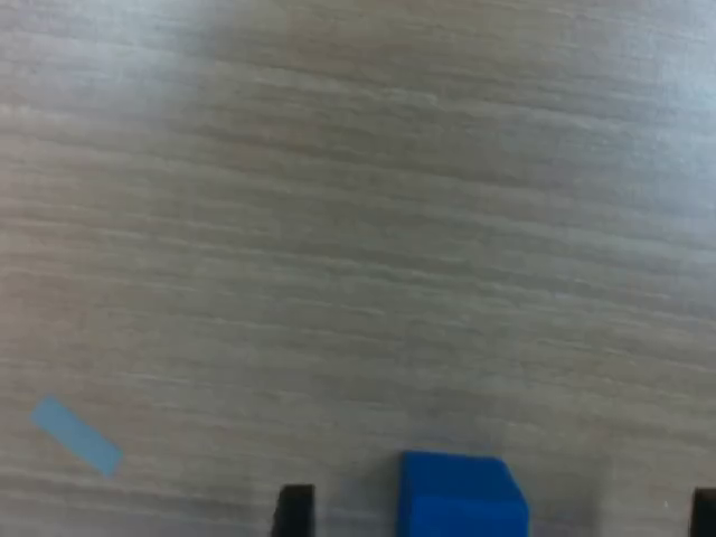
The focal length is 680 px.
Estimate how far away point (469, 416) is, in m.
0.169
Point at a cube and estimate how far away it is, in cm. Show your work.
Location: (453, 495)
Opposite edges: (399, 494), (523, 494)
Apparent size = 523 - 399 = 124 px
Real size ≈ 2.8 cm
Depth = focal length * real size / apparent size = 680 * 2.8 / 124 = 15.4 cm
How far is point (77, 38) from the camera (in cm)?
15.6
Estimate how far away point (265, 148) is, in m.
0.160
